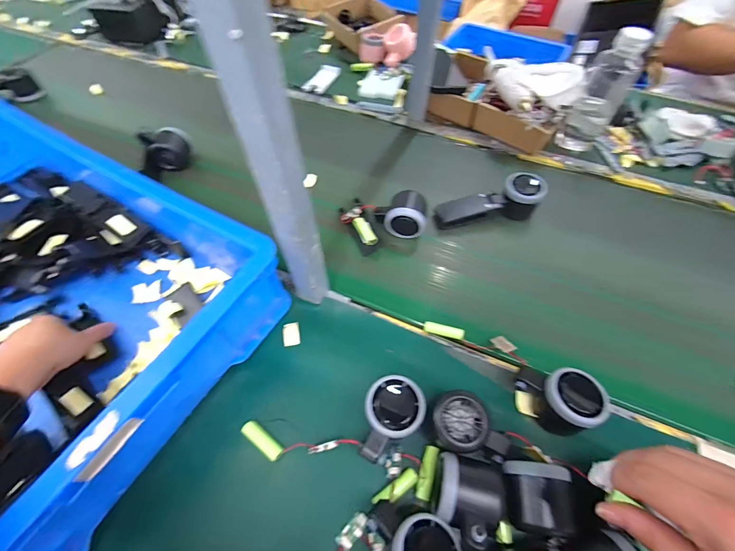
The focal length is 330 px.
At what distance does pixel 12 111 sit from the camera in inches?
21.32

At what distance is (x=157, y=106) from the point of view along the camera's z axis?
0.83 meters

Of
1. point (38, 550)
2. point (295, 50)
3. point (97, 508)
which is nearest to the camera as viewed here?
point (38, 550)

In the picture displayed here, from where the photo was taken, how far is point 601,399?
13.37 inches

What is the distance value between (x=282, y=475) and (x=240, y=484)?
42mm

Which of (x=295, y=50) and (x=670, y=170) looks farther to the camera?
(x=295, y=50)

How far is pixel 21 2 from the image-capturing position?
1.06 metres

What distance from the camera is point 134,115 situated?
0.82 meters

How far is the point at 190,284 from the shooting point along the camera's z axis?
449 millimetres

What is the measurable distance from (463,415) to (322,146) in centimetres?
54.0

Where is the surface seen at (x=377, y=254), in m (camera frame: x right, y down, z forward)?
(0.016, -0.032, 0.520)

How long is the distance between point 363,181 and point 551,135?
358 millimetres

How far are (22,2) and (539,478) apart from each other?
1808 mm

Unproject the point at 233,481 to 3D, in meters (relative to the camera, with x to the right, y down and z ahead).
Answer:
(-0.137, 0.212, 0.342)

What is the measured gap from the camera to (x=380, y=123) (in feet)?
2.26

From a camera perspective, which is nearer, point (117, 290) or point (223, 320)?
point (223, 320)

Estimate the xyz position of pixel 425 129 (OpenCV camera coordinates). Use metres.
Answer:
(0.118, -0.296, 0.673)

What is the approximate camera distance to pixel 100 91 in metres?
0.77

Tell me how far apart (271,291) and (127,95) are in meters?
0.74

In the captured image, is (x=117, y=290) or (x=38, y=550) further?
(x=117, y=290)

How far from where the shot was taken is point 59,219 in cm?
46.5

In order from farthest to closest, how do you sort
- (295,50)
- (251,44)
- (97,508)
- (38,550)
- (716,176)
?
(295,50) → (716,176) → (97,508) → (38,550) → (251,44)

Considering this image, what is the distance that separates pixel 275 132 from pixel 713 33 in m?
1.10
